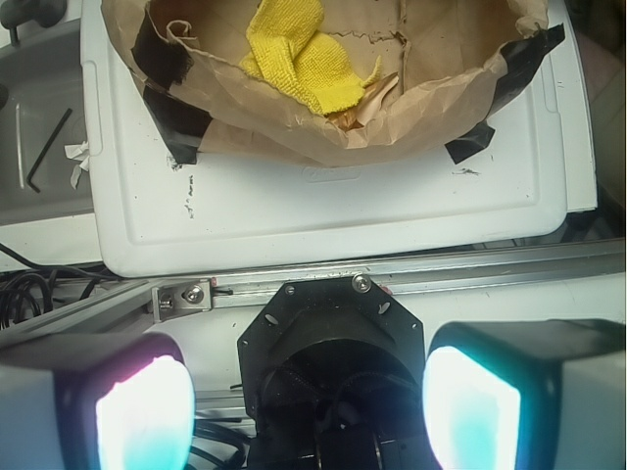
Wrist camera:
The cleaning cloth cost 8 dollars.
> distance camera the yellow cloth seen at (x=299, y=54)
245mm
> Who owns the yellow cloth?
The photo can't show who owns the yellow cloth.
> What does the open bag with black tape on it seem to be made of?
Brown paper
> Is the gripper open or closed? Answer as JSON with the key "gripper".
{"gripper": "open"}
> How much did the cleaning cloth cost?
The cleaning cloth cost 8 dollars.
